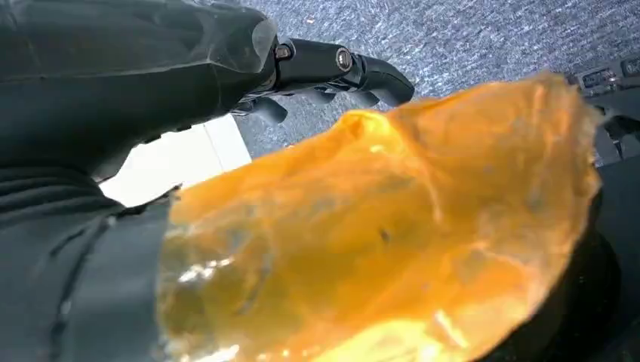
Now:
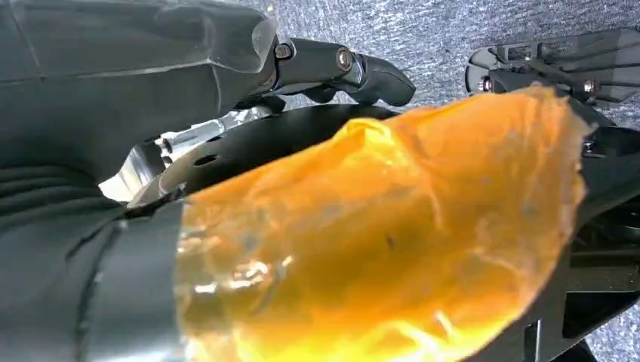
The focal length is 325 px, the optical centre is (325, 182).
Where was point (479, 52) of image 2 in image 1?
hidden
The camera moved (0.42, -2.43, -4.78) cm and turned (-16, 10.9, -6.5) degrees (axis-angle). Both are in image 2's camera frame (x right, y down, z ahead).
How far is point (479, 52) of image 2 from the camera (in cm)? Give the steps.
In image 1: hidden, so can't triangulate
Estimated depth ≈ 49.6 cm
